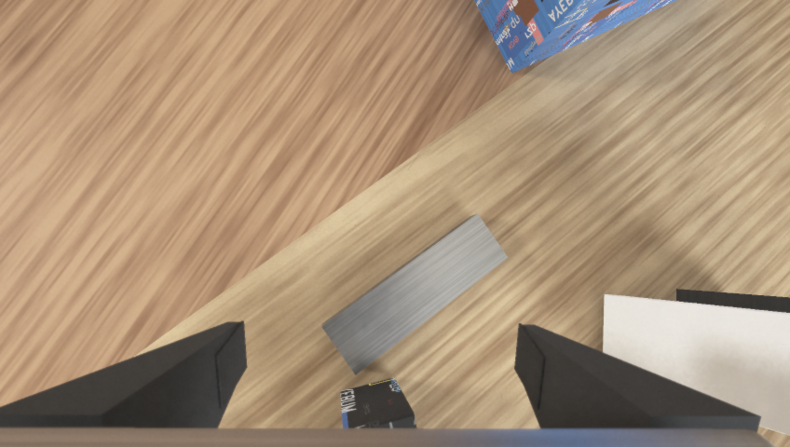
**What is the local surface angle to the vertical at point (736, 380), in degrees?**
17

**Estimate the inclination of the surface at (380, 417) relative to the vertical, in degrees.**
1

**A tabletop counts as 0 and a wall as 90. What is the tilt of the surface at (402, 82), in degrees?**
0

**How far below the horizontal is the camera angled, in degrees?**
79

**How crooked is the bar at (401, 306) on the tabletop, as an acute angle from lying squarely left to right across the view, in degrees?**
35

